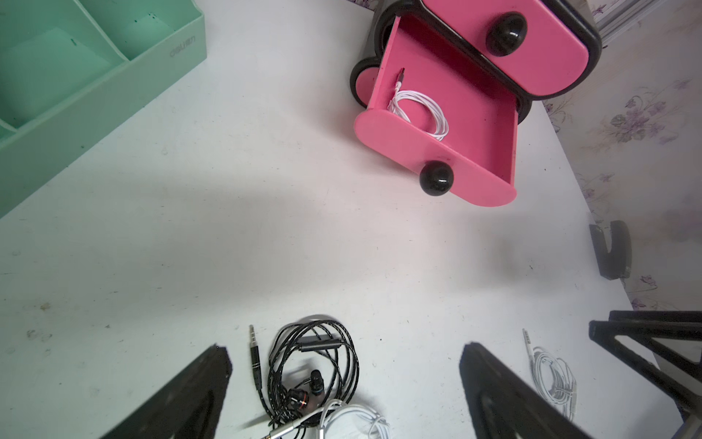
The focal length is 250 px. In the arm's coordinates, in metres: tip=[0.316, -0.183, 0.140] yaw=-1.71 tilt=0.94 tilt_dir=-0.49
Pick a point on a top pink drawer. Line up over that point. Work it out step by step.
Top pink drawer: at (544, 66)
Going straight down, the gripper lands at: (280, 339)
Gap right in the image ≈ 0.190 m
Gap up in the image ≈ 0.218 m
Image right, in the arm's axes = (cos(yaw), sin(yaw)) = (cos(-1.71), sin(-1.71)) = (-0.139, -0.990)
Image up, in the arm's axes = (-sin(yaw), cos(yaw)) = (0.990, -0.139)
Move = gap right * image right + gap up * image up = 0.190 * (-0.139, -0.990) + 0.218 * (0.990, -0.139) = (0.189, -0.218) m
New position = tip + move = (0.316, -0.183) + (0.189, -0.218) = (0.505, -0.401) m
Length of the move = sqrt(0.189^2 + (-0.218)^2) = 0.289 m
Lined up already (within 0.02 m)? 0.289 >= 0.02, so no
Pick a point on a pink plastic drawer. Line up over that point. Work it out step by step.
Pink plastic drawer: at (476, 148)
Going straight down, the gripper lands at: (280, 339)
Gap right in the image ≈ 0.190 m
Gap up in the image ≈ 0.187 m
Image right, in the arm's axes = (cos(yaw), sin(yaw)) = (cos(-1.71), sin(-1.71)) = (-0.139, -0.990)
Image up, in the arm's axes = (-sin(yaw), cos(yaw)) = (0.990, -0.139)
Move = gap right * image right + gap up * image up = 0.190 * (-0.139, -0.990) + 0.187 * (0.990, -0.139) = (0.159, -0.214) m
New position = tip + move = (0.316, -0.183) + (0.159, -0.214) = (0.475, -0.397) m
Length of the move = sqrt(0.159^2 + (-0.214)^2) = 0.267 m
Lined up already (within 0.02 m)? 0.267 >= 0.02, so no
